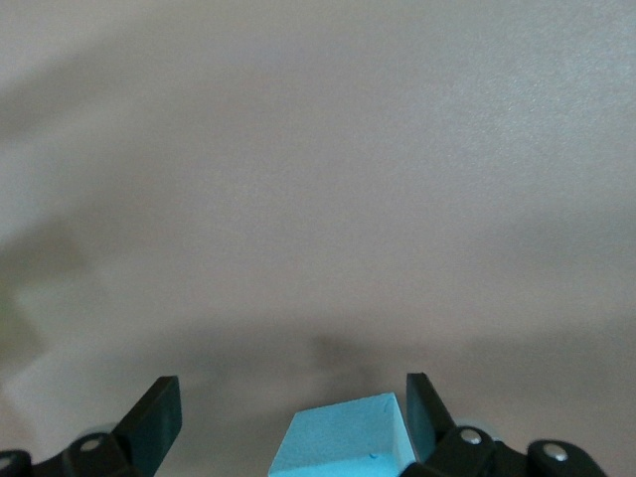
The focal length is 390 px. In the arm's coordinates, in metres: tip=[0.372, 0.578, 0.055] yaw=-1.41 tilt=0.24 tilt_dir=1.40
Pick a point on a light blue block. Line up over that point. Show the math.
Light blue block: pixel (356, 437)
Spot straight below the gripper: (323, 340)
Gap right in the picture ≈ 0.025 m
Gap up in the picture ≈ -0.029 m
Picture right, in the arm's axes = (cos(yaw), sin(yaw)) = (cos(-1.41), sin(-1.41)) = (0.160, -0.987)
Picture up, in the arm's axes = (-sin(yaw), cos(yaw)) = (0.987, 0.160)
Move = gap right × picture right + gap up × picture up = 0.025 × (0.160, -0.987) + (-0.029) × (0.987, 0.160) = (-0.025, -0.029) m
New position = tip + move = (0.372, 0.578) + (-0.025, -0.029) = (0.347, 0.549) m
Length of the move = √((-0.025)² + (-0.029)²) = 0.038 m
Already lined up (within 0.02 m)? 0.038 ≥ 0.02, so no
